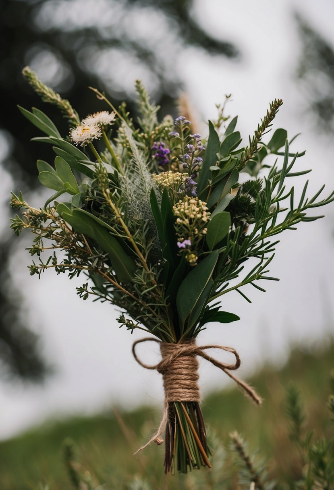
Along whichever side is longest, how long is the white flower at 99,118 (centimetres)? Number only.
3.1
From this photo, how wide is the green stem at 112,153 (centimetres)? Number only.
0.5
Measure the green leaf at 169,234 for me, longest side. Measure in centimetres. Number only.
8.5
